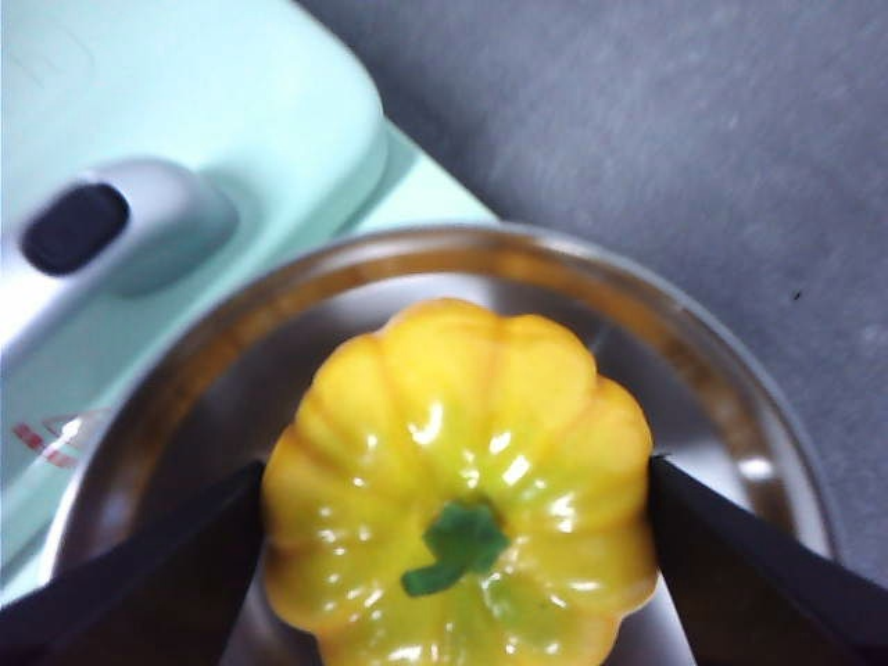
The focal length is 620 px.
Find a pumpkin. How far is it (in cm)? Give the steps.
Pixel: (466, 536)
Edge pixels: (262, 482), (645, 482)
Size in pixels = 645 − 262 = 383 px
Physical size ≈ 7.0 cm
Depth = focal length × physical size ÷ size in pixels = 620 × 7.0 ÷ 383 = 11.3 cm
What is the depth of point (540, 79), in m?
0.290
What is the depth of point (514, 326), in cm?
12.3
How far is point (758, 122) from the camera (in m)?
0.297
